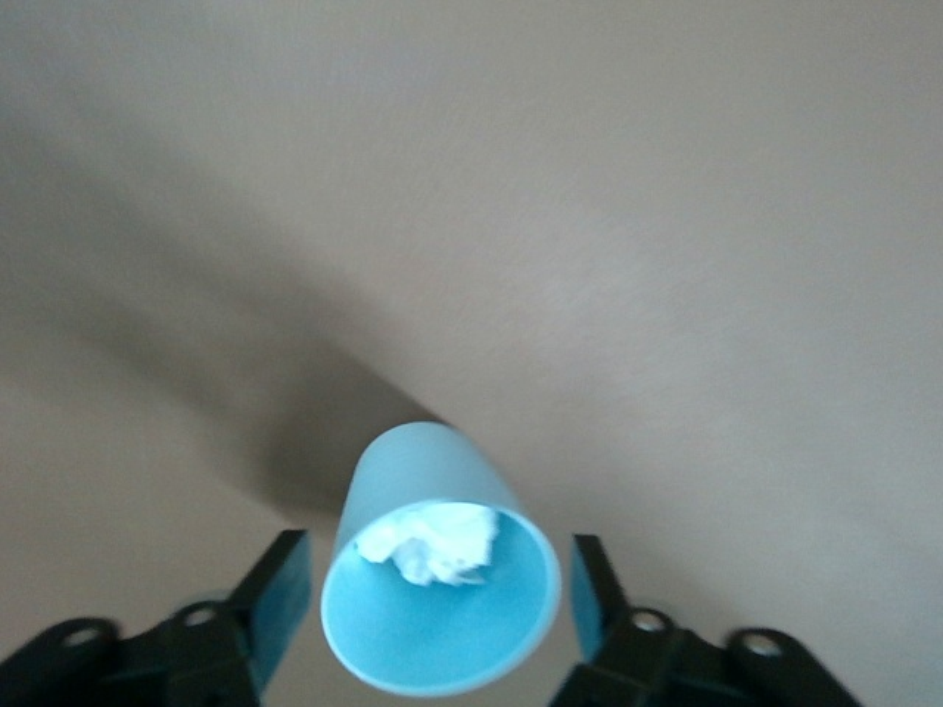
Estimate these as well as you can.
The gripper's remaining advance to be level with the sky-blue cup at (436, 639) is 2.9 cm.
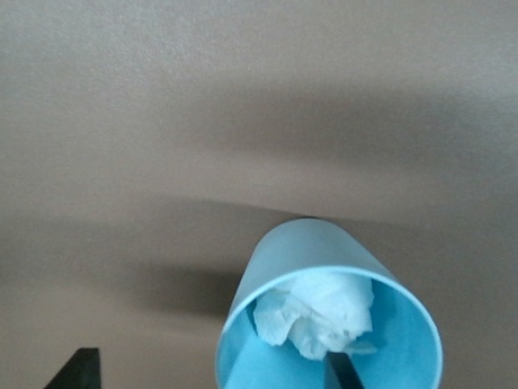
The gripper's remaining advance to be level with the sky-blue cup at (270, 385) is 0.8 cm.
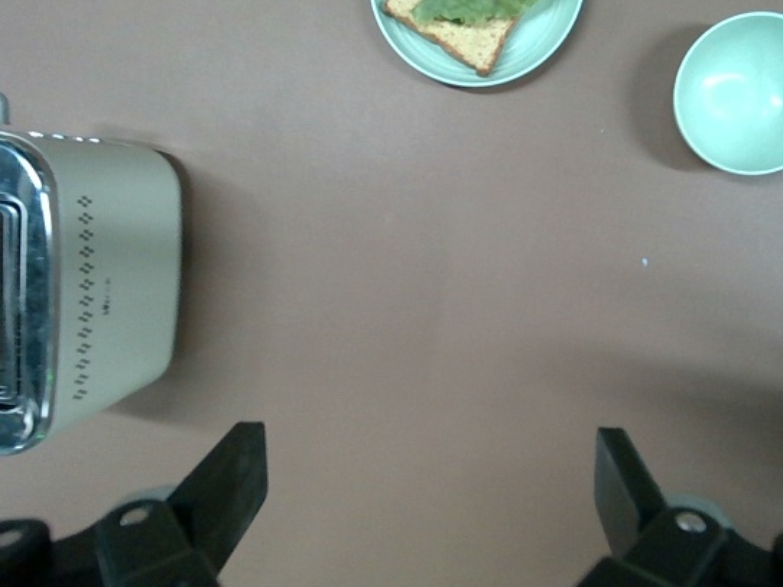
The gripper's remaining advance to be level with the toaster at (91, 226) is 28.0 cm.
